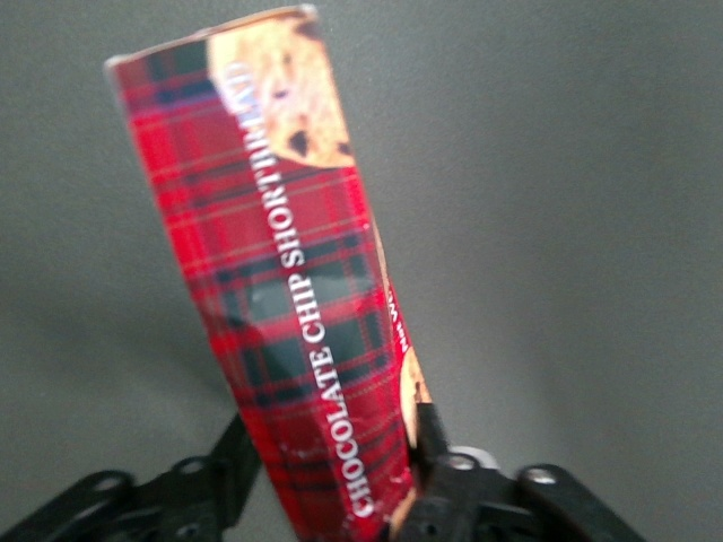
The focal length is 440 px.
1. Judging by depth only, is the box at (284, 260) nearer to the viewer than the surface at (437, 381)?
yes
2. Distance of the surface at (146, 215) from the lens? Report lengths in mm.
approximately 140mm
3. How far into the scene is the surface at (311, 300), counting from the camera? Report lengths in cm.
approximately 10cm
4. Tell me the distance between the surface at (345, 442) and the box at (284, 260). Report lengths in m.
approximately 0.05m
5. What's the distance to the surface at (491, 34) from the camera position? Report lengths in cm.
approximately 15cm
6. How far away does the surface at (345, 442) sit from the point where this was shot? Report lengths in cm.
approximately 11cm
